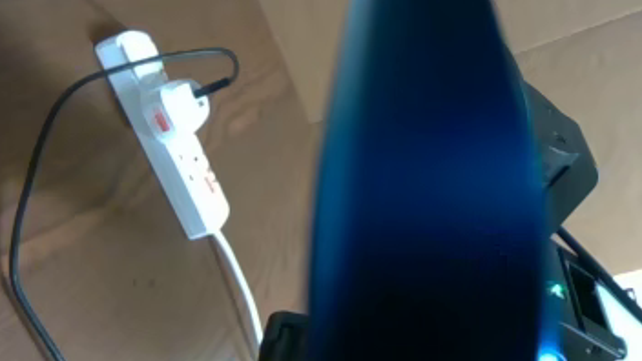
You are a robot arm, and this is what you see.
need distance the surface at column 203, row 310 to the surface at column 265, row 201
Around 21.1 cm.

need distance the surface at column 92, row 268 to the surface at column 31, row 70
Around 15.9 cm.

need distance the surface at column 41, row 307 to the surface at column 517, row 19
Around 70.1 cm.

